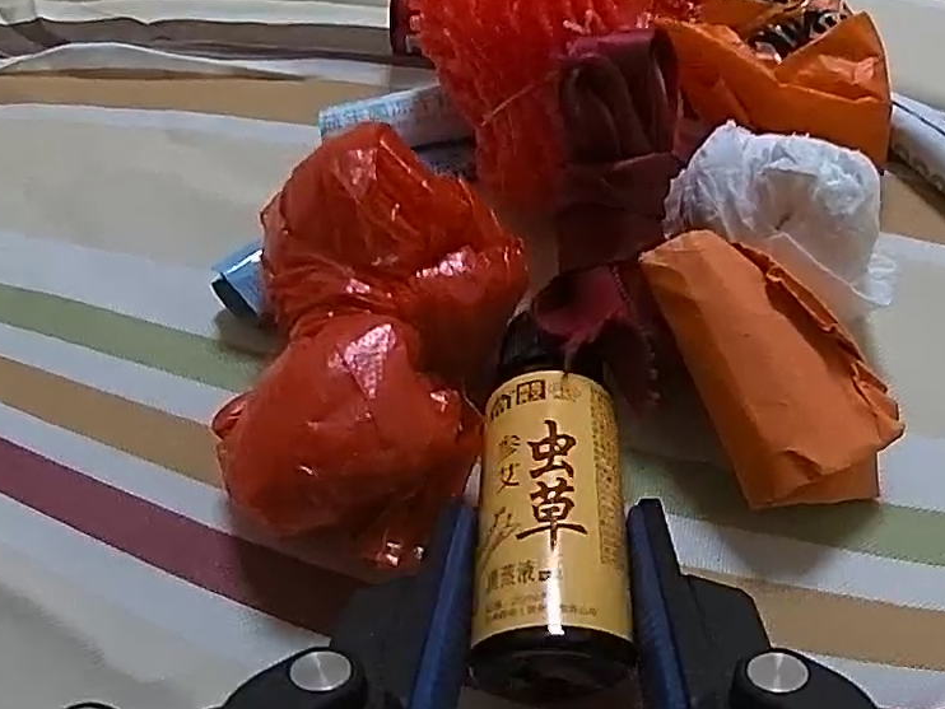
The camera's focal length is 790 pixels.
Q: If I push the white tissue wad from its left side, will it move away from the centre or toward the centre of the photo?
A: away from the centre
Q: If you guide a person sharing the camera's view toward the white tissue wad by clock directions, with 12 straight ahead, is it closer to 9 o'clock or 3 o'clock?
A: 3 o'clock
